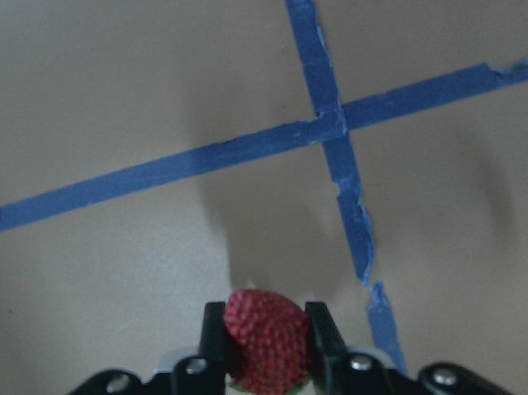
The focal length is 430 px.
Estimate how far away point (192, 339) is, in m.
0.18
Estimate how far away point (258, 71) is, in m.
0.15
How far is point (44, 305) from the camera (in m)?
0.18
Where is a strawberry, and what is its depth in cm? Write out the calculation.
Position in the image: (267, 326)
Edges: (234, 342), (306, 342)
Size in pixels = 306 - 234 = 72 px
Physical size ≈ 2.3 cm
Distance from the camera = focal length · physical size / size in pixels = 430 · 2.3 / 72 = 13.7 cm
